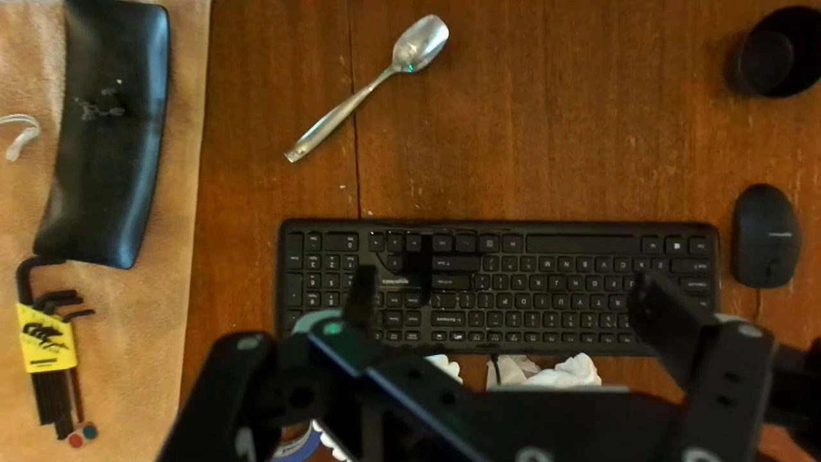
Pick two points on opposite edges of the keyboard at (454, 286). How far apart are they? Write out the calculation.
Physical size: about 45.2 cm
Edge pixels: (275, 285), (718, 289)
Size in pixels = sqrt((718 - 275)^2 + (289 - 285)^2) = 443 px
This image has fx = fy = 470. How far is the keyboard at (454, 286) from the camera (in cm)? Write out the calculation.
Distance = focal length * physical size / size in pixels = 470 * 45.2 / 443 = 48.0 cm
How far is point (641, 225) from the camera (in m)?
0.480
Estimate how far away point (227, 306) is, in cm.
50.6
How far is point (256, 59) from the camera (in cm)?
48.4
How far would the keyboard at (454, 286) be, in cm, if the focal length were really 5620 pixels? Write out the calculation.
Distance = focal length * physical size / size in pixels = 5620 * 45.2 / 443 = 573.4 cm
